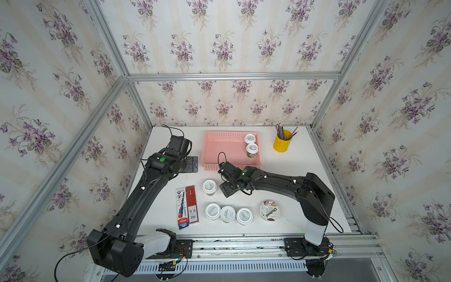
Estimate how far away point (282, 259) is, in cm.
73.2
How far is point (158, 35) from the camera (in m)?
0.83
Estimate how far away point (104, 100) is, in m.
0.79
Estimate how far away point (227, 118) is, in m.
1.23
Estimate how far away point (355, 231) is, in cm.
81.9
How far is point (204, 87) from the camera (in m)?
1.05
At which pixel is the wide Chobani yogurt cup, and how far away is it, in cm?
(270, 210), 80.8 cm
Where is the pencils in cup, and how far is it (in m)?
(280, 130), 1.010 m
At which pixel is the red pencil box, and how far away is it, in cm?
(192, 210), 84.3 cm
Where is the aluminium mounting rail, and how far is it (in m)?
(242, 249), 0.760 m
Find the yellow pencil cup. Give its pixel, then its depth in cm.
(279, 145), 103.2 cm
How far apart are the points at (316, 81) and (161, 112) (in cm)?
100.7
